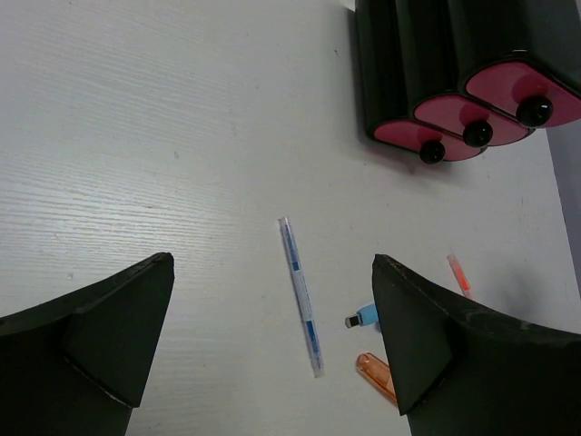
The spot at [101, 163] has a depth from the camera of 10.7 inches.
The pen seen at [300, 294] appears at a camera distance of 13.3 inches.
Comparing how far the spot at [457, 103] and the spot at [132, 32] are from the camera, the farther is the spot at [457, 103].
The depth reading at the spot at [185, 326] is 11.1 inches.
